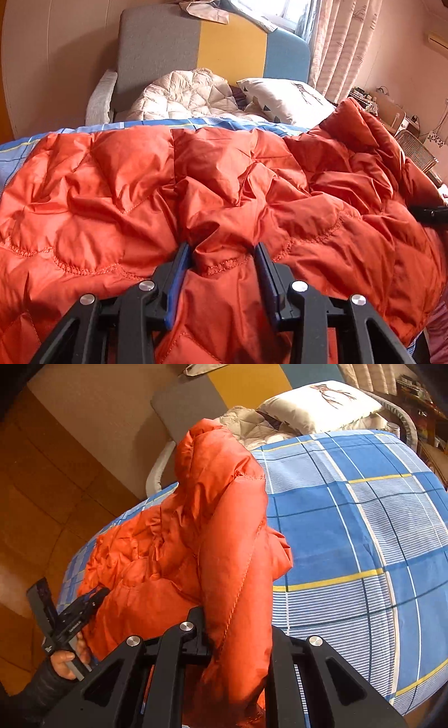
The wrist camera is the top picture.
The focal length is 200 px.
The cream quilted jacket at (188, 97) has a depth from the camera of 724 mm.
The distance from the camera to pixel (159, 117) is 580 mm.
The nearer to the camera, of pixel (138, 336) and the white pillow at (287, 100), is pixel (138, 336).
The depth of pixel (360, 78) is 1497 mm.
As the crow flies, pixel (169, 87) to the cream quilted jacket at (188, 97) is 83 mm.
